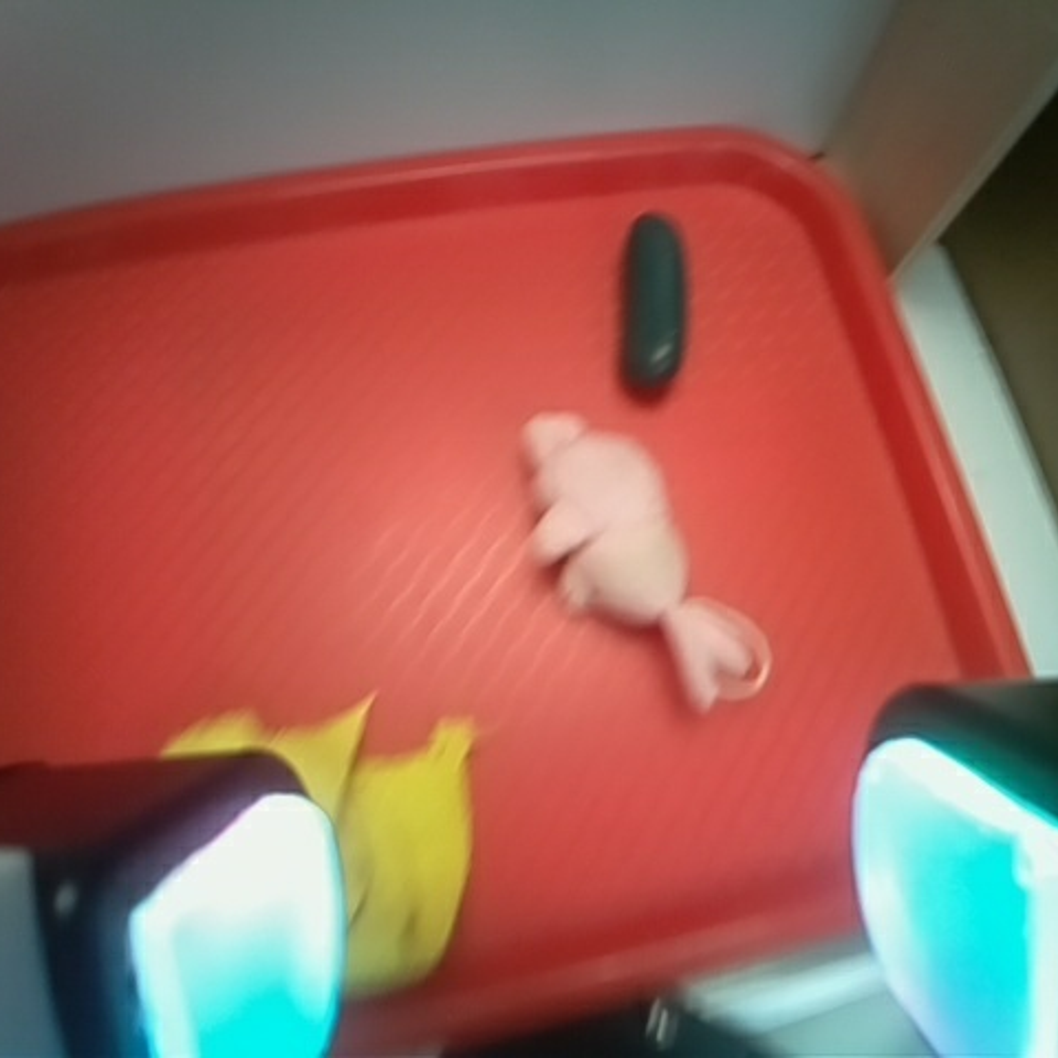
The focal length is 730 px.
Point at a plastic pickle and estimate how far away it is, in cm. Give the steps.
Position in the image: (653, 298)
Edges: (622, 306), (688, 309)
Size in the image = √((688 - 622)² + (309 - 306)²) = 66 px
Actual size ≈ 2.4 cm
Distance = focal length · actual size / size in the image = 730 · 2.4 / 66 = 26.5 cm
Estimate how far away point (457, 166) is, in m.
0.280
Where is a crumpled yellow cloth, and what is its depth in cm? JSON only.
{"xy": [386, 847], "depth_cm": 21.4}
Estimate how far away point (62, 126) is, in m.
0.236
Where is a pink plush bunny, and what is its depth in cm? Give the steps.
Position in the image: (616, 543)
Edges: (536, 415), (713, 705)
Size in the image = √((713 - 536)² + (705 - 415)²) = 340 px
Actual size ≈ 11.2 cm
Distance = focal length · actual size / size in the image = 730 · 11.2 / 340 = 24.0 cm
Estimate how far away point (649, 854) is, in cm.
23.2
